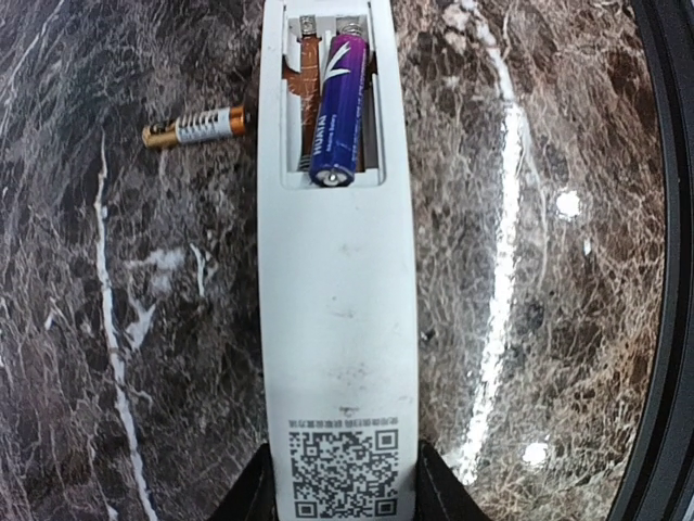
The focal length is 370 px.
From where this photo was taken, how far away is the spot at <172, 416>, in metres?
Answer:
Maybe 0.124 m.
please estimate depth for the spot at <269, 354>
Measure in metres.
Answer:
Estimated at 0.080 m.
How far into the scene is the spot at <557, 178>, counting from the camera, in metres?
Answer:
Depth: 0.117 m.
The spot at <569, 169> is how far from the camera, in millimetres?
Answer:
Maybe 116 mm.
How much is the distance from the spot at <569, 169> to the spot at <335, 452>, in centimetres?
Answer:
Roughly 12.2 cm.
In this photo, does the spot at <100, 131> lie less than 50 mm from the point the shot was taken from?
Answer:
no
